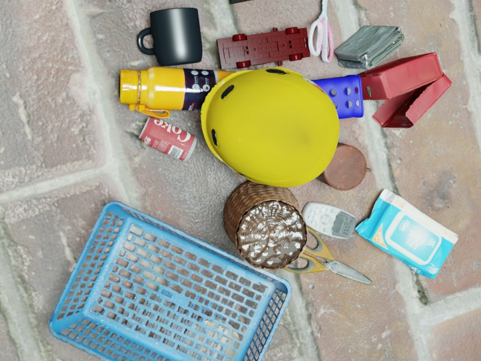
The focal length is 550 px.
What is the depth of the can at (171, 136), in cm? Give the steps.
Edge pixels: (143, 127), (192, 150)
Actual span across the view: about 10.1 cm
Span in pixels = sqrt((192 - 143)^2 + (150 - 127)^2) = 54 px
Depth = focal length * actual span / span in pixels = 550 * 10.1 / 54 = 102.9 cm
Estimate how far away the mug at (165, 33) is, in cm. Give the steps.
Edge pixels: (136, 36), (201, 36)
Actual span across the view: about 11.6 cm
Span in pixels = 201 - 136 = 65 px
Depth = focal length * actual span / span in pixels = 550 * 11.6 / 65 = 98.2 cm
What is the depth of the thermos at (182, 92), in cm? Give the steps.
Edge pixels: (119, 73), (232, 73)
Actual span across the view: about 20.4 cm
Span in pixels = 232 - 119 = 113 px
Depth = focal length * actual span / span in pixels = 550 * 20.4 / 113 = 99.3 cm
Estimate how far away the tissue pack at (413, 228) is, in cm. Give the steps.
Edge pixels: (372, 209), (446, 259)
Actual span across the view: about 18.7 cm
Span in pixels = sqrt((446 - 372)^2 + (259 - 209)^2) = 89 px
Depth = focal length * actual span / span in pixels = 550 * 18.7 / 89 = 115.6 cm
